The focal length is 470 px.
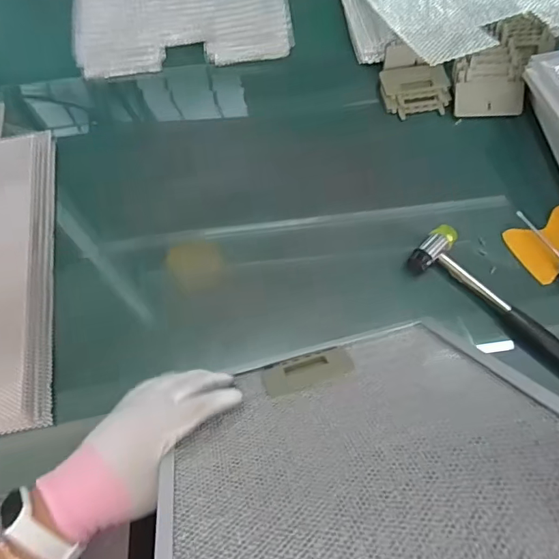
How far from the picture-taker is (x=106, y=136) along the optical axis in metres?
0.927

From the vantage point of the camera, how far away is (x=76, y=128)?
1000 millimetres

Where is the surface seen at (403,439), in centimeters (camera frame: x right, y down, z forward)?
(8.8, 11.3, 34.7)

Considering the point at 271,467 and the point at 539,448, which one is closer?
the point at 539,448

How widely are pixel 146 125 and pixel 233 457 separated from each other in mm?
764

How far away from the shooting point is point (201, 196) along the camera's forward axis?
3.338ft

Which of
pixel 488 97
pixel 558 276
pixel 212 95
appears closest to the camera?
pixel 558 276

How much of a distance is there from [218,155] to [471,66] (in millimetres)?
546

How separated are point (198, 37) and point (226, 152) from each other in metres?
0.370

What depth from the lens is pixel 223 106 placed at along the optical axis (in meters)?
1.200

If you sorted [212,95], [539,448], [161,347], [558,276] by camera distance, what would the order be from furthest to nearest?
[212,95], [161,347], [558,276], [539,448]

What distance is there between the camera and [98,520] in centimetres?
35.5

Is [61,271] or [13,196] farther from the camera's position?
[61,271]

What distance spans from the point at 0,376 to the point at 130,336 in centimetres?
45.5

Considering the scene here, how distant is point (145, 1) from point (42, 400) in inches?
20.66

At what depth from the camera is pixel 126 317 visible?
1.031 m

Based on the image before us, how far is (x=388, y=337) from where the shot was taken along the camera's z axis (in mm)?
485

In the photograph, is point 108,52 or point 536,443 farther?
point 108,52

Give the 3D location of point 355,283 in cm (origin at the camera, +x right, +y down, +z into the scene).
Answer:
(11.2, 0.5, 71.5)

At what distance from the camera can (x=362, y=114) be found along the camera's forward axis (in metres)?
0.708

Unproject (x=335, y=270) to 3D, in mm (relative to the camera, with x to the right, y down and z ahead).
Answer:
(85, -15, 732)

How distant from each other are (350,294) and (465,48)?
0.357m

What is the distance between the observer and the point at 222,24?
0.617 m
